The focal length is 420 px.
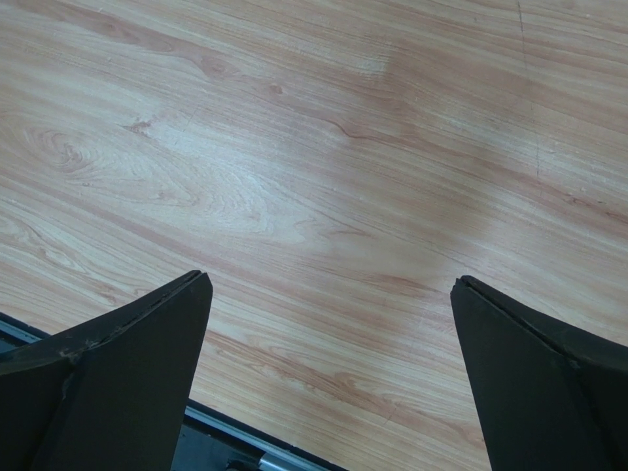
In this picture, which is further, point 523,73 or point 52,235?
point 52,235

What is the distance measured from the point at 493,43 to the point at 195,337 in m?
0.24

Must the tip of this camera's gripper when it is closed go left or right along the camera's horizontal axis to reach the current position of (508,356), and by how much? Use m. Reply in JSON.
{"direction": "right", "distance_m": 0.041}

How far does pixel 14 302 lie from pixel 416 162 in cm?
37.0

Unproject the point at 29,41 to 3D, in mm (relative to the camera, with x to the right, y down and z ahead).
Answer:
(-218, -149, 330)

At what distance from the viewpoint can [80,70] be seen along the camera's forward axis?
0.32 m

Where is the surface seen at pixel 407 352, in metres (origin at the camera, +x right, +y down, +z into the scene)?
(0.068, 0.085, 0.304)

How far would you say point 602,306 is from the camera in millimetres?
264

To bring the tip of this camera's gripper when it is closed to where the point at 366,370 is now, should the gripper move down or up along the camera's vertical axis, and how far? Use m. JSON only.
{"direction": "down", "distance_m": 0.085}

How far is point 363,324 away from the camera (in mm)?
308

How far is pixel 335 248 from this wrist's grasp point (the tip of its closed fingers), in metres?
0.15

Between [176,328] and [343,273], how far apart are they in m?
0.19

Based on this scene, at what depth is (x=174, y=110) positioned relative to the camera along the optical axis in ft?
1.02

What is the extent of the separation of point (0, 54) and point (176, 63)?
0.501 feet

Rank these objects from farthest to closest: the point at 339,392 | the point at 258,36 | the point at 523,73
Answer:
1. the point at 339,392
2. the point at 258,36
3. the point at 523,73

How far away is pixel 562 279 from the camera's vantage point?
267mm

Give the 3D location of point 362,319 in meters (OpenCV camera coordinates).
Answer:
(0.035, 0.061, 0.307)

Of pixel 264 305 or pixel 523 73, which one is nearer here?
pixel 523 73

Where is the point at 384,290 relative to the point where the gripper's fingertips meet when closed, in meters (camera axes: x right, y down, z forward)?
(0.045, 0.022, 0.149)

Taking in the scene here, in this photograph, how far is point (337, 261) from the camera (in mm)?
303

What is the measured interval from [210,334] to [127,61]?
21.6cm

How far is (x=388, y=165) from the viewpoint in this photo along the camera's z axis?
0.28m

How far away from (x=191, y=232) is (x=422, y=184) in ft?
0.58

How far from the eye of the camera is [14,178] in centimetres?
35.9

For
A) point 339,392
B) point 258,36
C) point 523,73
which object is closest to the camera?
point 523,73

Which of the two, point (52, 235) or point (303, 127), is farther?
point (52, 235)

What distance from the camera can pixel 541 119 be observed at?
0.25 metres
